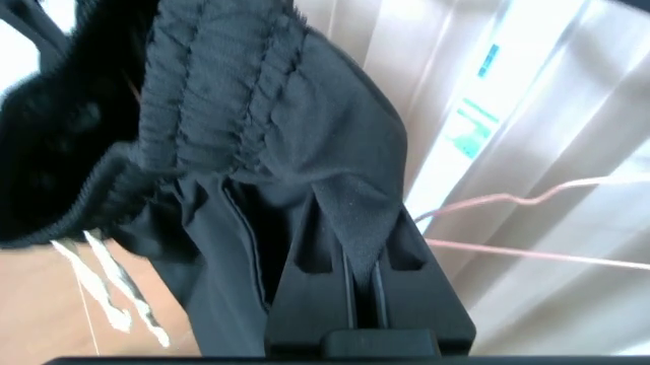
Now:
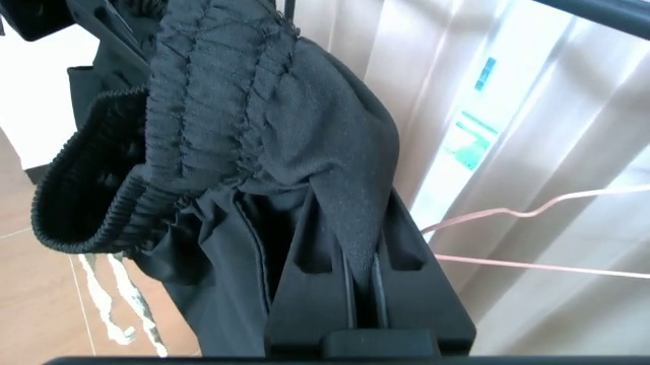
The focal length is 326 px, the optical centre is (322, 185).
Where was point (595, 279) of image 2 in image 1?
[590, 267]
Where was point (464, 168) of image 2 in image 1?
[463, 156]
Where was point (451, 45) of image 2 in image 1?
[456, 25]
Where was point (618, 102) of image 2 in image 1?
[625, 90]
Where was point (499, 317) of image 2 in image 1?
[493, 303]
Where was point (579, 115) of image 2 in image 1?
[585, 102]
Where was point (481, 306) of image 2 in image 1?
[475, 292]
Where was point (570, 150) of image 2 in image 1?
[573, 138]
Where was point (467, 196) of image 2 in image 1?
[466, 183]
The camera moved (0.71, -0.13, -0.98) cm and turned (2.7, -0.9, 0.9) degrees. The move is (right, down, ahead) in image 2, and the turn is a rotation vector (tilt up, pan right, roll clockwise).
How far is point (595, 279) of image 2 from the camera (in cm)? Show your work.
Same point in image 1: (590, 267)
Lens distortion: small
Corrected for the turn = (590, 267) rotated by (-2.7, 0.9, -0.9) degrees = (604, 280)
Parallax in x = 604 - 595 = 9 px, too small to triangulate
Estimated depth ≈ 53.3 cm
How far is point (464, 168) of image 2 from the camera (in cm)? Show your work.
Same point in image 1: (463, 156)
Lens distortion: small
Corrected for the turn = (463, 156) rotated by (-2.7, 0.9, -0.9) degrees = (468, 169)
Parallax in x = 468 - 464 = 4 px, too small to triangulate
Estimated depth ≈ 65.0 cm
